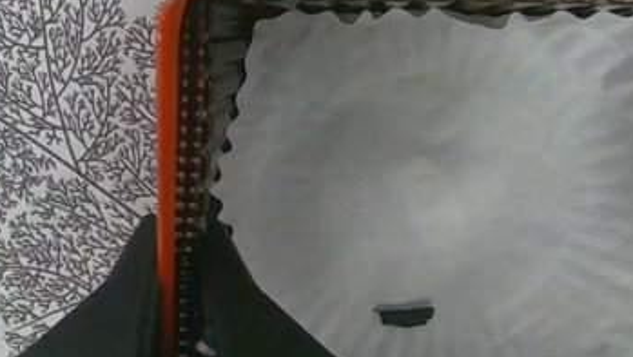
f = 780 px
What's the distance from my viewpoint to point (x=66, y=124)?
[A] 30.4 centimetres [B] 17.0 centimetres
[B] 17.0 centimetres
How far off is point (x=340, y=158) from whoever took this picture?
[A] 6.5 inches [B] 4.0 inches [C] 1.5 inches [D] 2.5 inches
[A] 6.5 inches
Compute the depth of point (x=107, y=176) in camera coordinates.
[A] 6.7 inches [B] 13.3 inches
[A] 6.7 inches
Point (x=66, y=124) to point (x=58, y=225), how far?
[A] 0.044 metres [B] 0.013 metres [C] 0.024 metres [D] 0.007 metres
[C] 0.024 metres
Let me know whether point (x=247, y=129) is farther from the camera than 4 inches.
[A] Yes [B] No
[A] Yes
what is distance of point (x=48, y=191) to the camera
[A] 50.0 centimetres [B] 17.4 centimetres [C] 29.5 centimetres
[B] 17.4 centimetres
